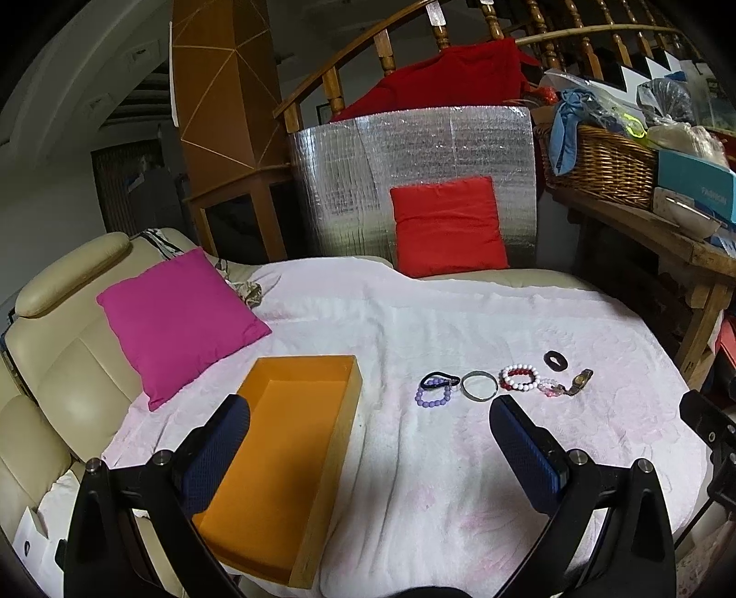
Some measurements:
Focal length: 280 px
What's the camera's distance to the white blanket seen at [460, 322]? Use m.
0.608 metres
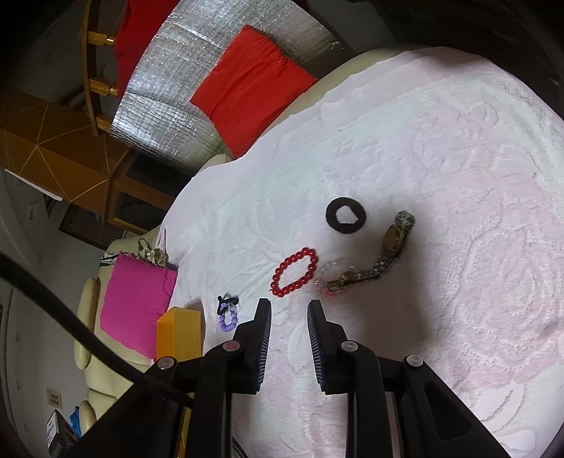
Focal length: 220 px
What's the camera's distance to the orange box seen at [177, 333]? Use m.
0.373 metres
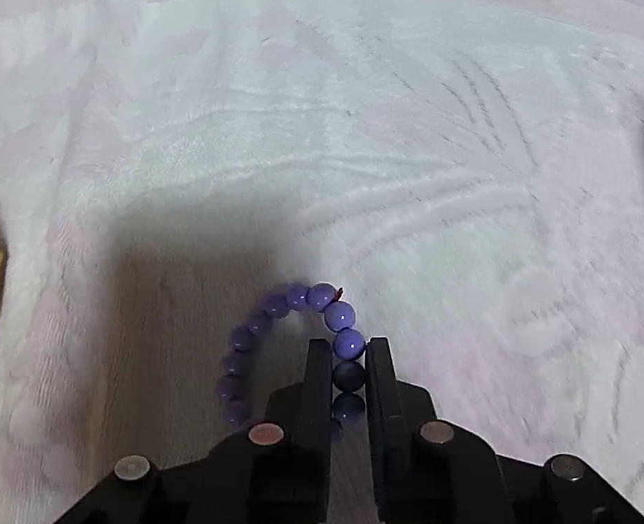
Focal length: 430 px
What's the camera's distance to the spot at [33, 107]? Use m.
0.259 metres
